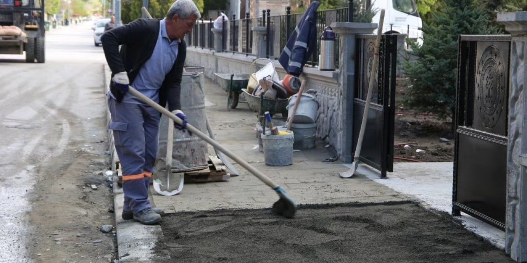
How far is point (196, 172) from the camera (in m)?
6.996
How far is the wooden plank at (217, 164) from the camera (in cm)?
735.5
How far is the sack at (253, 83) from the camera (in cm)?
1168.8
